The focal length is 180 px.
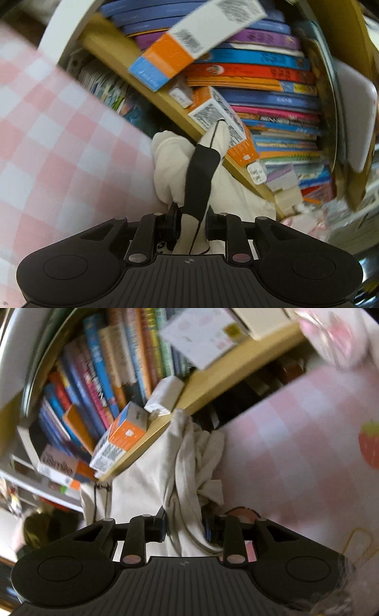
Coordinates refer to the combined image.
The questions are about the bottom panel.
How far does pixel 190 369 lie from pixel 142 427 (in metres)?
0.112

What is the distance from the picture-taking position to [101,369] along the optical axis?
21.2 cm

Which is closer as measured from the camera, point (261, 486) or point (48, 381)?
point (261, 486)

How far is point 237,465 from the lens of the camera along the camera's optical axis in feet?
0.535

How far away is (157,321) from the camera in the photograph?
168 mm

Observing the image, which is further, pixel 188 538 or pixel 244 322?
pixel 244 322

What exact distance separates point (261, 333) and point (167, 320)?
0.378 feet

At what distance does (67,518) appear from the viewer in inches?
20.85

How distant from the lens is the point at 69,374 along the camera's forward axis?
21.2cm

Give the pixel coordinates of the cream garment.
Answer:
(146, 473)

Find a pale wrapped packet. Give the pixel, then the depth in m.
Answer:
(164, 395), 0.213 m

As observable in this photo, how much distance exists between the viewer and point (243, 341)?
0.171m

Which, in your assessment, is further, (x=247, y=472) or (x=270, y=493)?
(x=247, y=472)

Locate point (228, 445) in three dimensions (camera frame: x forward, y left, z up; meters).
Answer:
(0.182, -0.047, 0.021)

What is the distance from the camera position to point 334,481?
0.297 feet

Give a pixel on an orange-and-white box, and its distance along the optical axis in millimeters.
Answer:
[118,440], 264 millimeters

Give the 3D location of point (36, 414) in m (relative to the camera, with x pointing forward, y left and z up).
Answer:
(0.271, 0.320, 0.110)

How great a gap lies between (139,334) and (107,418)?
159mm

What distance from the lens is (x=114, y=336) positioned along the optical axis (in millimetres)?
181

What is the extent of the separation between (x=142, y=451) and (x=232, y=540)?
22.2 centimetres
